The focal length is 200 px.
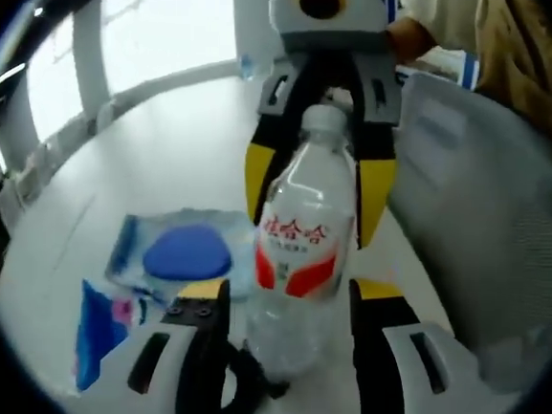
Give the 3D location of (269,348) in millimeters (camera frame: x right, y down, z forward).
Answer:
(-7, 118, 139)

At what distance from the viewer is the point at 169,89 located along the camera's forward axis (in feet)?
5.937

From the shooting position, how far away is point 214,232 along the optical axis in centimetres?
22.8

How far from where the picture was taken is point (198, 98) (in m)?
0.903

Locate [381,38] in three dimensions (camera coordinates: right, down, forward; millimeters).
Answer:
(64, -103, 80)

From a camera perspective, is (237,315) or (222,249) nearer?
(237,315)

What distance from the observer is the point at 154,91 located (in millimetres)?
1782

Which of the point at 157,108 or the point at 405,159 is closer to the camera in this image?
the point at 405,159

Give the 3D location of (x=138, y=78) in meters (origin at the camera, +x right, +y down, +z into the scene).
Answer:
(-1.679, -1.469, 1.631)

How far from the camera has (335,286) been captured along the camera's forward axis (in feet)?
0.320

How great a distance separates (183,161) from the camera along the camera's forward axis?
381 millimetres

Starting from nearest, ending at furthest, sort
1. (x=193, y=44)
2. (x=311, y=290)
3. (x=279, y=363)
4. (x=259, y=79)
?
(x=311, y=290) → (x=279, y=363) → (x=259, y=79) → (x=193, y=44)

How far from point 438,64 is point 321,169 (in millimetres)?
2075

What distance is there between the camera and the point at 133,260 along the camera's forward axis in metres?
0.197

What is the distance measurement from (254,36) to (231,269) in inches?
87.84

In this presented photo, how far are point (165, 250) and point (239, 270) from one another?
9.3 cm

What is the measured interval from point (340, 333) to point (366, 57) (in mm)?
212

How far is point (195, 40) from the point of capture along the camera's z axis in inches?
58.18

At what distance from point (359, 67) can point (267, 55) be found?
7.090 ft

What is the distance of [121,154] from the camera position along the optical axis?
471 millimetres

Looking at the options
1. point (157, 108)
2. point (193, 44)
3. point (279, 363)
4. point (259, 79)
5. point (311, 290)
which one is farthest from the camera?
point (193, 44)

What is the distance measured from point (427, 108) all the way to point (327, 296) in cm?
25.9

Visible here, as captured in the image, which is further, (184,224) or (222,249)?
(184,224)
